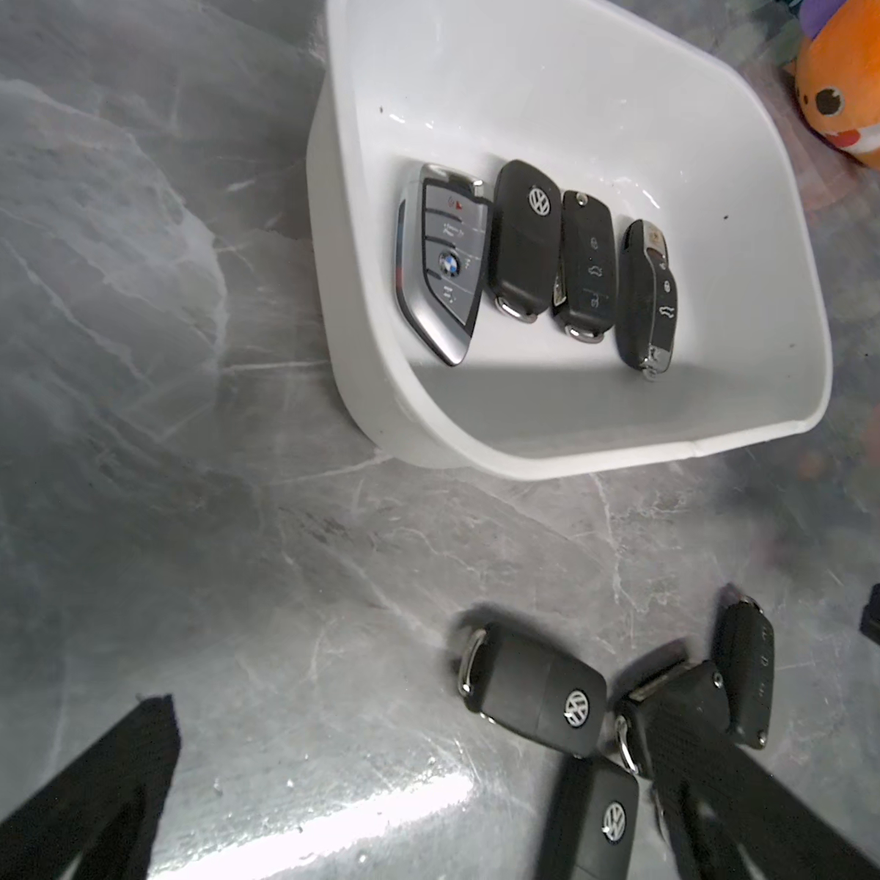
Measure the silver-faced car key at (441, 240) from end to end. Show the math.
True size ≈ 7.1 cm
Endpoints: (428, 345), (450, 169)
Apparent size = √((450 - 428)² + (345 - 169)²) = 177 px
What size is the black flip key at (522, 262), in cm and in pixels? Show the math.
True size ≈ 6.6 cm
Endpoints: (518, 319), (531, 166)
Apparent size = √((531 - 518)² + (319 - 166)²) = 154 px
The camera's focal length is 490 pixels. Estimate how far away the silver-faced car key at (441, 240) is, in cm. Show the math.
Distance = focal length × true size / apparent size = 490 × 7.1 / 177 = 19.7 cm
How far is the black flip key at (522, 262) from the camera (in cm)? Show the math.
Distance = focal length × true size / apparent size = 490 × 6.6 / 154 = 21.0 cm
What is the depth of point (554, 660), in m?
0.192
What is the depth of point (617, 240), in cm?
26.5
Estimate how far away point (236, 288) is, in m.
0.170
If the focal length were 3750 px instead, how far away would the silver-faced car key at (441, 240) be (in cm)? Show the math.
Distance = focal length × true size / apparent size = 3750 × 7.1 / 177 = 150.4 cm
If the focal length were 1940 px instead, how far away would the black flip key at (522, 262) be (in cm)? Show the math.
Distance = focal length × true size / apparent size = 1940 × 6.6 / 154 = 83.1 cm
